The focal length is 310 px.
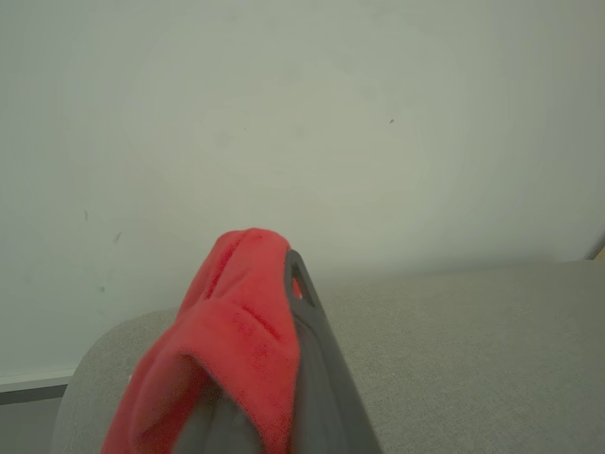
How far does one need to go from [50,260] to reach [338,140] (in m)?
0.391

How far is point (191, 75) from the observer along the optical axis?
306 millimetres

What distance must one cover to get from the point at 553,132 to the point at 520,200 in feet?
0.377

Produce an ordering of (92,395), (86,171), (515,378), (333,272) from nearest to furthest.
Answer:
(92,395) < (515,378) < (86,171) < (333,272)

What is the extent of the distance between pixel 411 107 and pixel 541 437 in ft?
1.166

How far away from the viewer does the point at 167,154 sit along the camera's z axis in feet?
1.110

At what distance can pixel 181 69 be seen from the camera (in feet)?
0.987

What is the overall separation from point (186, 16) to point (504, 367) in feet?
1.445

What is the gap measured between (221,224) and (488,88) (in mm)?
383

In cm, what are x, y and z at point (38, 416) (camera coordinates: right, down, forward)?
(-42.1, 30.0, 42.6)

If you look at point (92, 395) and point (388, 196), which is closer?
point (92, 395)

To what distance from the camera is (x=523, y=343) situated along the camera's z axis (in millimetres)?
313

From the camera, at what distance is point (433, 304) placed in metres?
0.352

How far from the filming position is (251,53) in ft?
1.018

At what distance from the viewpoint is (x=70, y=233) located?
35.3 cm

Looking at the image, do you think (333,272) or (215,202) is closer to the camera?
(215,202)

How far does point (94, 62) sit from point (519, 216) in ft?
2.151

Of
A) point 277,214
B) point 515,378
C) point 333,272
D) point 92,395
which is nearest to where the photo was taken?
point 92,395

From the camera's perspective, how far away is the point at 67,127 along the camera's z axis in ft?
0.975

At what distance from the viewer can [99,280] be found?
39.5 cm

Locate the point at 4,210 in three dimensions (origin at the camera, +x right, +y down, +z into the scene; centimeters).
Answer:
(-33.3, -1.9, 31.8)

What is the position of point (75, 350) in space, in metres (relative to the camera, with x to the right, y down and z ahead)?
(-0.360, 0.196, 0.446)
